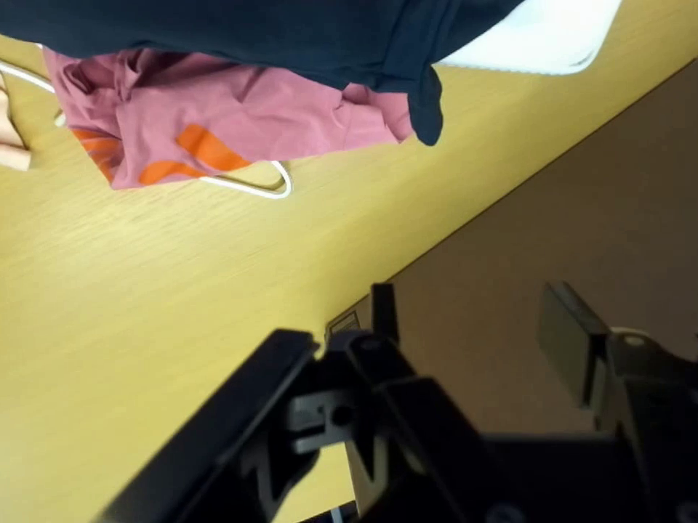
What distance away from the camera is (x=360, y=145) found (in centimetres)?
43.1

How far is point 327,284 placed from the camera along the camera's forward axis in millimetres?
558

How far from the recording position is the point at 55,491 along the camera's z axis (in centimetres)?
70.2

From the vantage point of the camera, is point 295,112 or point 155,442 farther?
point 155,442

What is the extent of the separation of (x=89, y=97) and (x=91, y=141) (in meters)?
0.04

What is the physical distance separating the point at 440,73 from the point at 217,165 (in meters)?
0.20

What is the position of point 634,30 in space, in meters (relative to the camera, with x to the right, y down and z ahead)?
(0.241, -0.196, 0.437)

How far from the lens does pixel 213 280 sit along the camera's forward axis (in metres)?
0.53

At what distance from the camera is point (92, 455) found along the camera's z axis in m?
0.67

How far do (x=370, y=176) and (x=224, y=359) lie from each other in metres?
0.27

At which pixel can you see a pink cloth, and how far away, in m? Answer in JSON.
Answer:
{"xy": [238, 116], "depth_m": 0.372}

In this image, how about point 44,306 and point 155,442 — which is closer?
point 44,306

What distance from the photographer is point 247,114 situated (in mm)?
373

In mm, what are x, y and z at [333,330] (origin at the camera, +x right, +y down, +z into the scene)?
(-17, 75, 588)

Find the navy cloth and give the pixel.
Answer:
(230, 30)

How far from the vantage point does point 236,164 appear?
0.40m

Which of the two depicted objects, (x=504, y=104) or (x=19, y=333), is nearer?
(x=504, y=104)

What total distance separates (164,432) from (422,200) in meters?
0.42

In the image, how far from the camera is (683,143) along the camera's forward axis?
0.42m
